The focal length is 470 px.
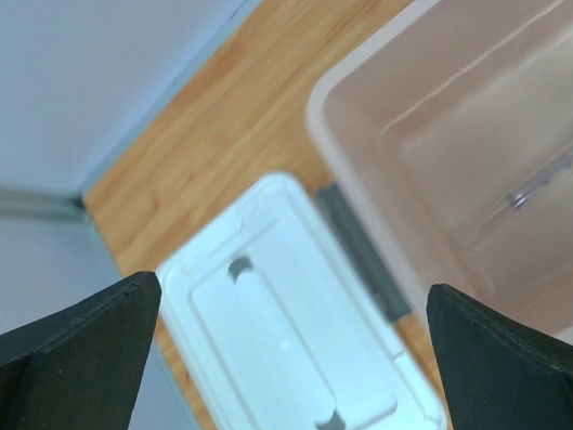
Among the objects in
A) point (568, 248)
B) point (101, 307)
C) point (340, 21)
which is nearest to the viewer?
point (101, 307)

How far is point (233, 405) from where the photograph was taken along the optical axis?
485mm

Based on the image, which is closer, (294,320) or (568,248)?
(568,248)

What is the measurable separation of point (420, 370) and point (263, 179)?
23.8 centimetres

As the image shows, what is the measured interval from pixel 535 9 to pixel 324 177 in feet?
0.723

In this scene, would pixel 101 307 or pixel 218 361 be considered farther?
pixel 218 361

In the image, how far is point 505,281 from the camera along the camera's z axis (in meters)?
0.380

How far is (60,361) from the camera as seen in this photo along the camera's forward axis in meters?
0.088

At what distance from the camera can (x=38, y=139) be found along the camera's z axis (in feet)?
1.727

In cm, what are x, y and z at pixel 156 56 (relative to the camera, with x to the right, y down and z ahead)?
(-14.4, -17.6, 52.6)

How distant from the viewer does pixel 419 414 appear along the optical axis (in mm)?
400

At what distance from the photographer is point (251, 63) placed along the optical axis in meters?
0.510

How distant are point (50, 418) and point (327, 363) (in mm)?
385

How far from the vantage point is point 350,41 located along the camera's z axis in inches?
18.02

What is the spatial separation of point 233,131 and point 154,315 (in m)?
0.388

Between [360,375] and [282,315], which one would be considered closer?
[360,375]

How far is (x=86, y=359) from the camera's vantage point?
0.099m

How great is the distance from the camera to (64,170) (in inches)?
23.32

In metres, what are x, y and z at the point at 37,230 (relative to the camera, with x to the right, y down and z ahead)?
(-0.312, 0.019, 0.587)

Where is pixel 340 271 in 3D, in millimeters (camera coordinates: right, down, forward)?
(52, 54, 444)

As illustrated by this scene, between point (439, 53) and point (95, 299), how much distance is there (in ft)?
0.980

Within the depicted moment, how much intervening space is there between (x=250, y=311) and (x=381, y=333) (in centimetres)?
14.2

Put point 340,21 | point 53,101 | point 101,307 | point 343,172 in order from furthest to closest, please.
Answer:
point 53,101 > point 340,21 > point 343,172 > point 101,307
